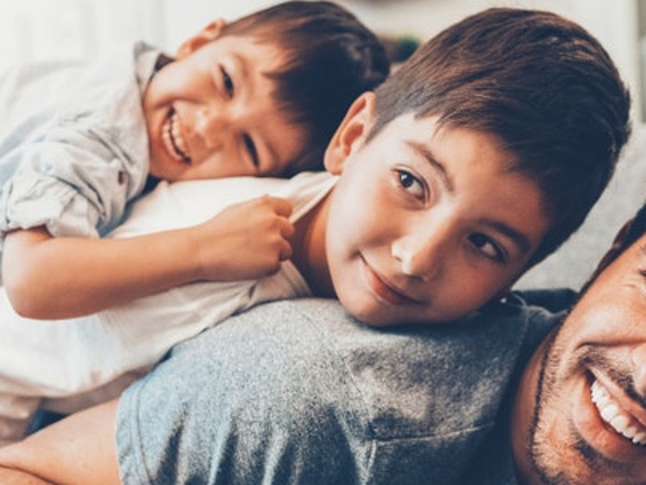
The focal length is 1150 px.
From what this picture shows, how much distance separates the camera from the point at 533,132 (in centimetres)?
107

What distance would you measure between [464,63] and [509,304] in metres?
0.25

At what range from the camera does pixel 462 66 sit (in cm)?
112

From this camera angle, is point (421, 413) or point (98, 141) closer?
point (421, 413)

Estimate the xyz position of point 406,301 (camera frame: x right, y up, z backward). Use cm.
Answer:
(8, -5, -107)

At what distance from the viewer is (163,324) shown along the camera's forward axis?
1.14 metres

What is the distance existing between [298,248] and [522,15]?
331 millimetres

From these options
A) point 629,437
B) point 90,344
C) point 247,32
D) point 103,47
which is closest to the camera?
point 629,437

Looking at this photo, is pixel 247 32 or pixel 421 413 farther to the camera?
pixel 247 32

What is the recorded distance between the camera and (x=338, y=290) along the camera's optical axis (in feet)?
3.68

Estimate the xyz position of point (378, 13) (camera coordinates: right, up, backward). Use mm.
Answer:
(215, 916, -4731)

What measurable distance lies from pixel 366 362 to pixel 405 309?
9cm

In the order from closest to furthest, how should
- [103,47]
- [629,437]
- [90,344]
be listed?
[629,437]
[90,344]
[103,47]

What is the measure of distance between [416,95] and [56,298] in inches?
15.8

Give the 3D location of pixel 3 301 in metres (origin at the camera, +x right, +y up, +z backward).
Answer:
(-0.36, -0.07, -1.26)

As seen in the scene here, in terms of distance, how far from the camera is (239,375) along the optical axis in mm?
1002

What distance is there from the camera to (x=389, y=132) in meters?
1.15

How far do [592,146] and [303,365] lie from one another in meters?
0.35

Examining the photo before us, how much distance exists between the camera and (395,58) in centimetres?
415

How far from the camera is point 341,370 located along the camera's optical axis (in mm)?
997

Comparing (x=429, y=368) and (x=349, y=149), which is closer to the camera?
(x=429, y=368)

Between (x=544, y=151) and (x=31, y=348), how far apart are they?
57 centimetres

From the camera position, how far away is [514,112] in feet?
3.50
